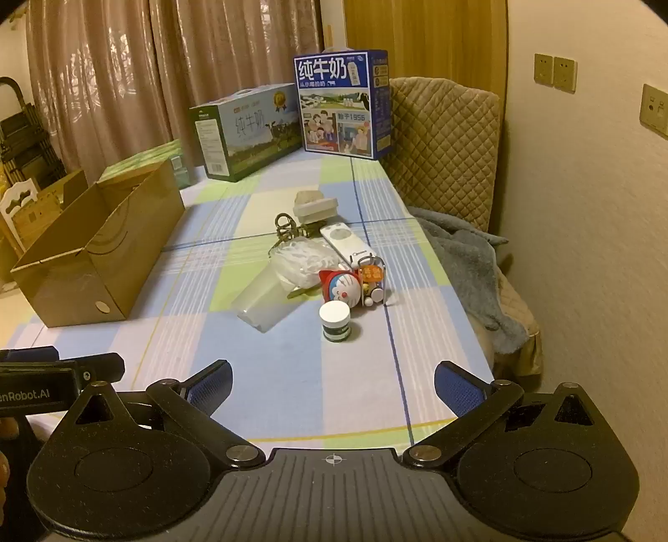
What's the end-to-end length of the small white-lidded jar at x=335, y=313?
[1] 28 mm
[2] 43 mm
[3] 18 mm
[2]
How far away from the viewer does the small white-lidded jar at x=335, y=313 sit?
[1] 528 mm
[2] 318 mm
[2]
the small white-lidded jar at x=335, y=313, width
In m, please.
0.028 m
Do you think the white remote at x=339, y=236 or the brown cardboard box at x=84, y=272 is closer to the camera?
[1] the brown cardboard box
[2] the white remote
[1]
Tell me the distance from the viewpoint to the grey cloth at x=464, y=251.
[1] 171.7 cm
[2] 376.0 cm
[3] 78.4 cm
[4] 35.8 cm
[3]
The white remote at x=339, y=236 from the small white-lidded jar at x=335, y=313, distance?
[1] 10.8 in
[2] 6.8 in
[2]
